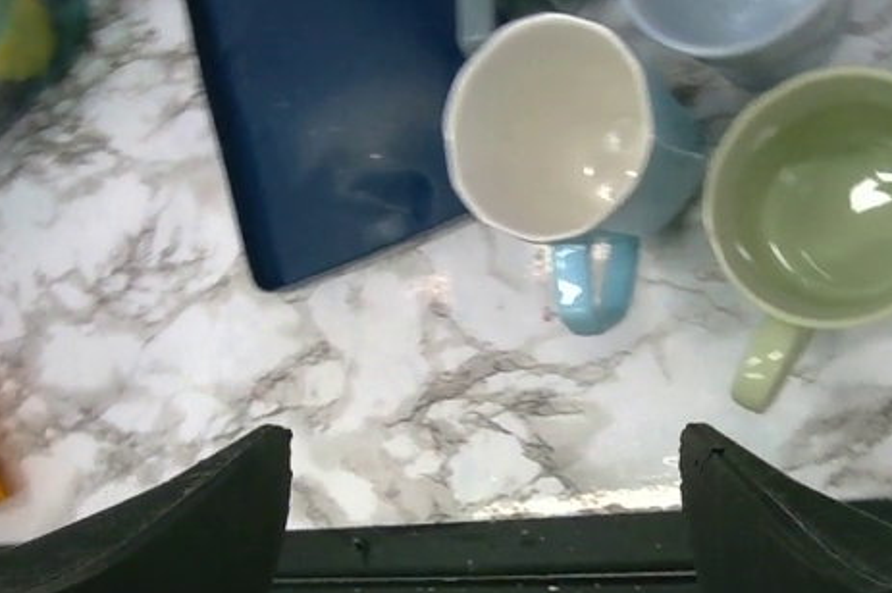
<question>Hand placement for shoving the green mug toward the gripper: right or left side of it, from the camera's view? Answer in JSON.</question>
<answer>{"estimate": "right"}</answer>
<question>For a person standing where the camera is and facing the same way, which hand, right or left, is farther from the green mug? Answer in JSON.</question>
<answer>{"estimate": "left"}</answer>
